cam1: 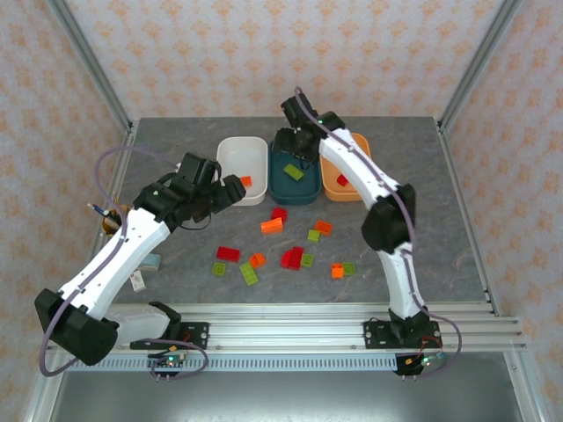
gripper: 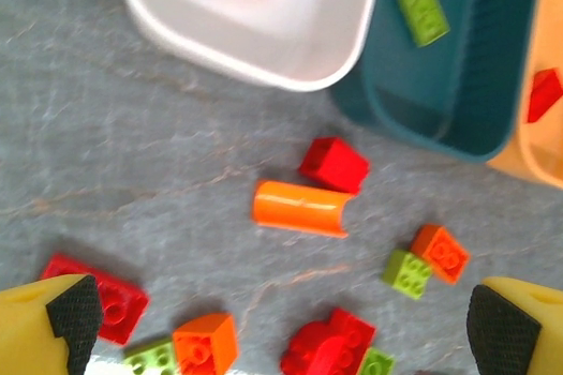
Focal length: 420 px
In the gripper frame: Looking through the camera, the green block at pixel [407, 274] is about 360 mm away.
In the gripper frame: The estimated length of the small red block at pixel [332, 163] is 49 mm.
